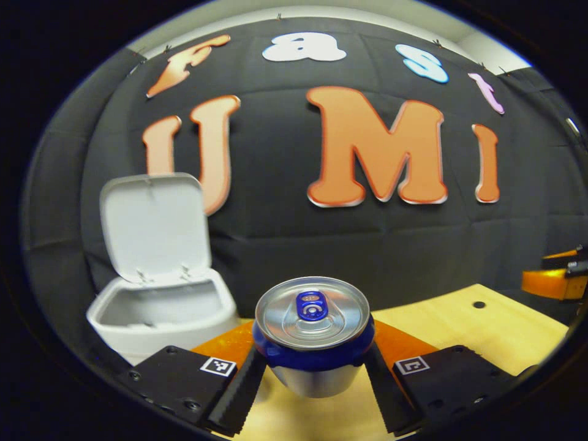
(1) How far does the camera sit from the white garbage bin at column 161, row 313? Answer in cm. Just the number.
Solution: 31.4
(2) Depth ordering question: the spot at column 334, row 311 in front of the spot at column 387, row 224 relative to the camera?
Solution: yes
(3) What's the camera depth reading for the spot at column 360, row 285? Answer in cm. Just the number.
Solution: 49.7
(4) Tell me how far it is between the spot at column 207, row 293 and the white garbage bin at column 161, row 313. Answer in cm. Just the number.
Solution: 13.9
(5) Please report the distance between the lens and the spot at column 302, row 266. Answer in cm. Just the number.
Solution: 47.6
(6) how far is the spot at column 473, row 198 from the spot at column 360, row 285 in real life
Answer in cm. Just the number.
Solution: 48.4
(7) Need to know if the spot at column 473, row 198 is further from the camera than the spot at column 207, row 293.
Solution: yes
